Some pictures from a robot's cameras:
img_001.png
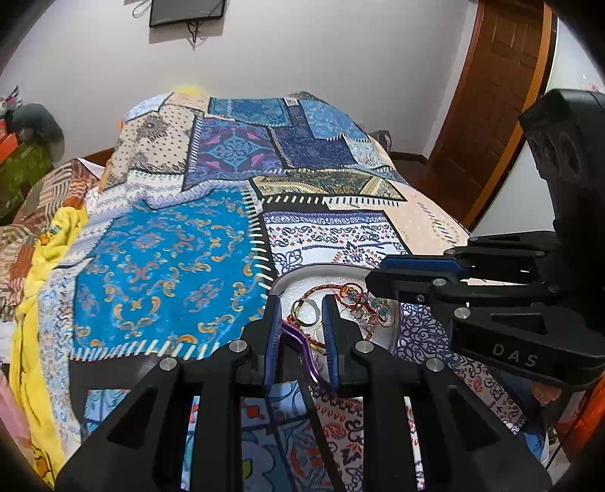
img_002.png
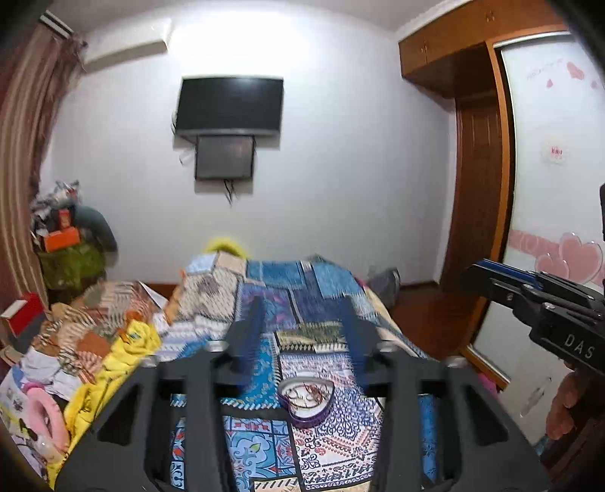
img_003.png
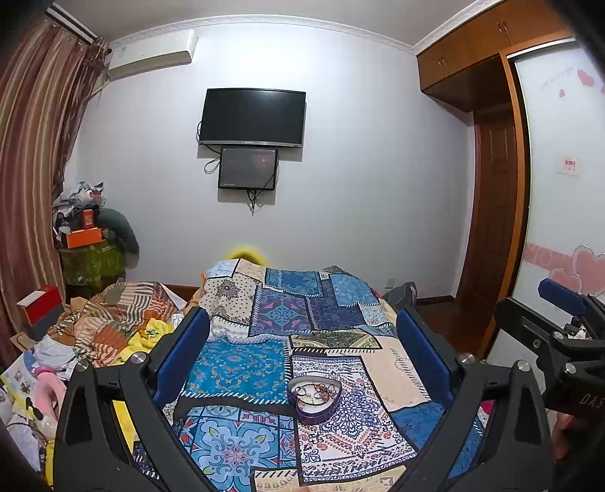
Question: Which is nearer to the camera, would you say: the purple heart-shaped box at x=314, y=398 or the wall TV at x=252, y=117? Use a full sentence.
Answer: Of the purple heart-shaped box at x=314, y=398 and the wall TV at x=252, y=117, the lower depth value goes to the purple heart-shaped box.

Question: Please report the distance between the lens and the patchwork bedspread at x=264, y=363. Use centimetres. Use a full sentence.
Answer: The distance between the lens and the patchwork bedspread at x=264, y=363 is 48.0 centimetres.

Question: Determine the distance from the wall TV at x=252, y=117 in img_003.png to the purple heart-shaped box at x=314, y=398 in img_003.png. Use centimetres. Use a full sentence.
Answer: Taking depth into account, the wall TV at x=252, y=117 in img_003.png and the purple heart-shaped box at x=314, y=398 in img_003.png are 161.4 centimetres apart.

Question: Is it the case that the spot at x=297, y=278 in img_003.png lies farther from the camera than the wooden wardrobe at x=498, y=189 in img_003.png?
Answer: nope

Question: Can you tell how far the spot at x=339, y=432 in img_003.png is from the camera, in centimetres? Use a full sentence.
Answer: Relative to the camera, the spot at x=339, y=432 in img_003.png sits at a depth of 28.5 centimetres.

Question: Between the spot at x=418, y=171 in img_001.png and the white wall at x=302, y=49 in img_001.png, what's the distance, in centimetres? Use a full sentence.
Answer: Going straight from the spot at x=418, y=171 in img_001.png to the white wall at x=302, y=49 in img_001.png covers 144.4 centimetres.

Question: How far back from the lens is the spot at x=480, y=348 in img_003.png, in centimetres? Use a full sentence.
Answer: The spot at x=480, y=348 in img_003.png is at a depth of 100.5 centimetres.

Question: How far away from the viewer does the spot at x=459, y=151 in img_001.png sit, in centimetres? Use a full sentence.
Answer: The distance from the camera to the spot at x=459, y=151 in img_001.png is 151.3 centimetres.

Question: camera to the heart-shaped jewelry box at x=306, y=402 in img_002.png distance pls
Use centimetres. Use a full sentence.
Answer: The range from the camera to the heart-shaped jewelry box at x=306, y=402 in img_002.png is 32.8 centimetres.

